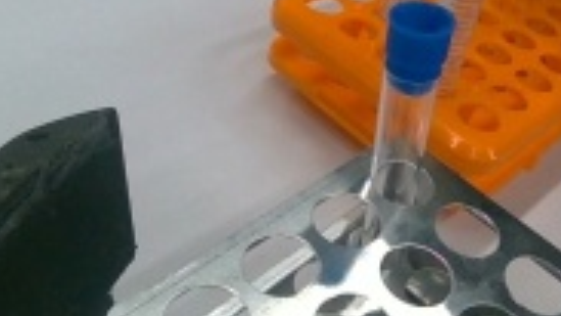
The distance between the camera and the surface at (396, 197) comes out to 18.3cm.
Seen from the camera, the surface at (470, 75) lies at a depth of 28.3cm.
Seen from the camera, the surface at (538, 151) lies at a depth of 27.9cm.
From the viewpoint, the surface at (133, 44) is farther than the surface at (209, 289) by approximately 17.8cm.
